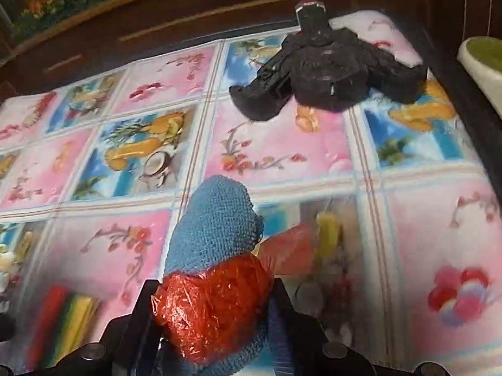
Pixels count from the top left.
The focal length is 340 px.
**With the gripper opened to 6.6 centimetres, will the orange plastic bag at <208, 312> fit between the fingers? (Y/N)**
Y

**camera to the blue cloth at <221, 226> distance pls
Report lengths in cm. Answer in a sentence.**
The blue cloth at <221, 226> appears at a camera distance of 10.4 centimetres.

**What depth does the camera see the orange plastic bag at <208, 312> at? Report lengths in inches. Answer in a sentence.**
The orange plastic bag at <208, 312> lies at roughly 3.7 inches from the camera.

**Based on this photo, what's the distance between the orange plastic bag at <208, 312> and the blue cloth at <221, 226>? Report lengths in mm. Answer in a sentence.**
Measured in 3D, the distance from the orange plastic bag at <208, 312> to the blue cloth at <221, 226> is 27 millimetres.

